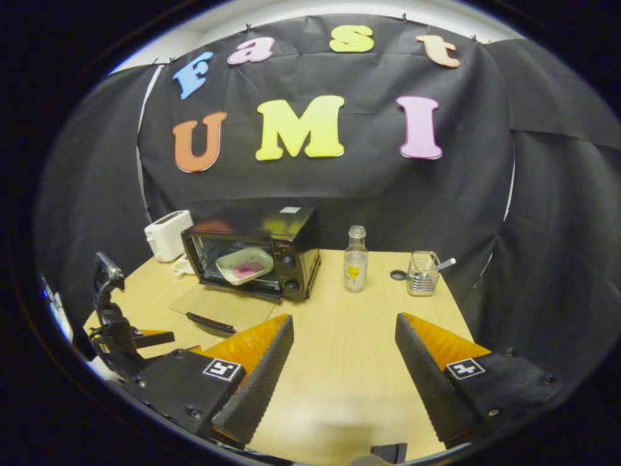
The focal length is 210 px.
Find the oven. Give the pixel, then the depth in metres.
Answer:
(294, 240), 0.426 metres

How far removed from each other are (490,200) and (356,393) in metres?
0.893

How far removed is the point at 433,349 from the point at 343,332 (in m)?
0.352

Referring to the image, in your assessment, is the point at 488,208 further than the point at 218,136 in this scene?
No

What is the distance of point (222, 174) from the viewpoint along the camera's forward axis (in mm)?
816

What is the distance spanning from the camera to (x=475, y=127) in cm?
51.5

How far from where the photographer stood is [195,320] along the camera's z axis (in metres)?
0.372

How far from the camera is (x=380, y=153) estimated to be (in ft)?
2.235

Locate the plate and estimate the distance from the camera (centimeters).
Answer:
(243,265), 57.3 centimeters

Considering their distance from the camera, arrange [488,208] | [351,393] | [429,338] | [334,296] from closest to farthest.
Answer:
1. [429,338]
2. [351,393]
3. [334,296]
4. [488,208]

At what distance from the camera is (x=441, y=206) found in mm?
683

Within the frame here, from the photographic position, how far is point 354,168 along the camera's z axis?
728 mm

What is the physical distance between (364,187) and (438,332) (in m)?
0.715

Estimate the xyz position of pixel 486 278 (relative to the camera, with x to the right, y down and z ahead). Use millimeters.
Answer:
(818, 244, 684)

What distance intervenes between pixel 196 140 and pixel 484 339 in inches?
67.37

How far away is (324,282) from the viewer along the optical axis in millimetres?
567

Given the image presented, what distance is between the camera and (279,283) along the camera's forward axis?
0.480m

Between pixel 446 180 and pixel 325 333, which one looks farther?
pixel 446 180

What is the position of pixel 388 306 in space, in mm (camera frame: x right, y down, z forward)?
(184, 202, 445)
